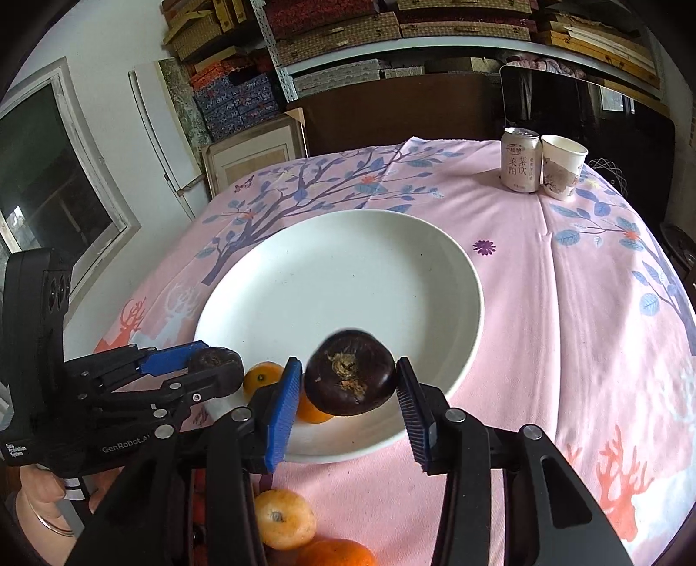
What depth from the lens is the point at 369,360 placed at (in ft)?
0.376

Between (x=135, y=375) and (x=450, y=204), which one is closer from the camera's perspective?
(x=135, y=375)

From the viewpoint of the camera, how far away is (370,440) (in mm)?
139

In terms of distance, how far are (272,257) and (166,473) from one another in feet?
0.886

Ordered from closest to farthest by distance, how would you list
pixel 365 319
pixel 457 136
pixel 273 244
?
pixel 365 319 < pixel 273 244 < pixel 457 136

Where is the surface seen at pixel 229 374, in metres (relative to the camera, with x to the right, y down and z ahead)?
(-0.078, 0.050, 0.156)

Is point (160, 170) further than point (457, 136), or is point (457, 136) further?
point (160, 170)

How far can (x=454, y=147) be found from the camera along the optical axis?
1.500 feet

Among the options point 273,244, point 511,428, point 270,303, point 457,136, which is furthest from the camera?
point 457,136

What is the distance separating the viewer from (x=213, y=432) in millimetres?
66

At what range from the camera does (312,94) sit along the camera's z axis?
37.57 inches

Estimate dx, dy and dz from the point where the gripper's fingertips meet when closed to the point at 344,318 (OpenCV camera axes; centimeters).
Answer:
(-0.6, -1.8, 10.9)

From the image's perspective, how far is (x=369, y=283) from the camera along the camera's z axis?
257 millimetres

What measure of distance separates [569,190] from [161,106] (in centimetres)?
170.6

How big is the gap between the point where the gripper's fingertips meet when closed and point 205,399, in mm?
90

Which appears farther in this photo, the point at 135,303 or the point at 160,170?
the point at 160,170

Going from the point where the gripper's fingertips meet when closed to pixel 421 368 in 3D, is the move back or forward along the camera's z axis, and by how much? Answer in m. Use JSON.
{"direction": "forward", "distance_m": 0.055}

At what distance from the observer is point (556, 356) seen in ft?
0.526

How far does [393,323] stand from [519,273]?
0.137 metres

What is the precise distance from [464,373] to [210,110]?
173.1 centimetres

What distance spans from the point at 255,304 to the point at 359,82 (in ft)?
3.722

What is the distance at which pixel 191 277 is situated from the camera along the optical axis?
36.6 cm

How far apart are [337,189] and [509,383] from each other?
0.395m

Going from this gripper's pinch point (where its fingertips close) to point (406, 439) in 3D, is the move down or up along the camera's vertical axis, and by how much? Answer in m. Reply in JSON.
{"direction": "down", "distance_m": 0.059}

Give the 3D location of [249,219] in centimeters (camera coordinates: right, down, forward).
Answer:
(-18.2, -14.1, 44.8)

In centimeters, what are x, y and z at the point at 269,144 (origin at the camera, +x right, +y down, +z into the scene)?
(-39.1, -73.4, 110.1)

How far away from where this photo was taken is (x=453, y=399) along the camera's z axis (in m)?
0.170
